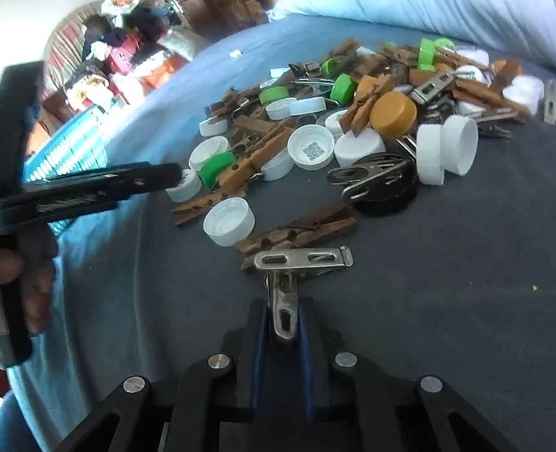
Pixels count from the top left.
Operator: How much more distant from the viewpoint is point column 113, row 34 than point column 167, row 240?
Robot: Approx. 107.4 centimetres
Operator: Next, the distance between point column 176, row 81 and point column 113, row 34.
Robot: Approx. 120.9 centimetres
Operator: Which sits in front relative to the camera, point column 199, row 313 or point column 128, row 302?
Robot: Point column 199, row 313
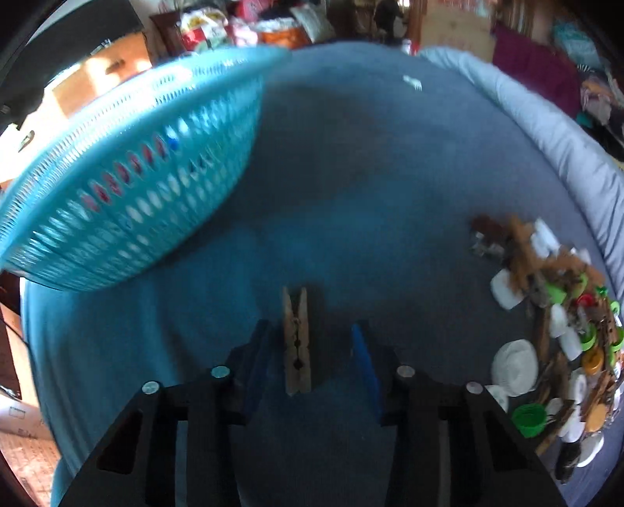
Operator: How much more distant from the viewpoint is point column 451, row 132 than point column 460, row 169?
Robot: Approx. 4.8 centimetres
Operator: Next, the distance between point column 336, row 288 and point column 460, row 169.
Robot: Approx. 21.2 centimetres
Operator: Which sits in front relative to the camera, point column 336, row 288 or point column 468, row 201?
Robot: Point column 336, row 288
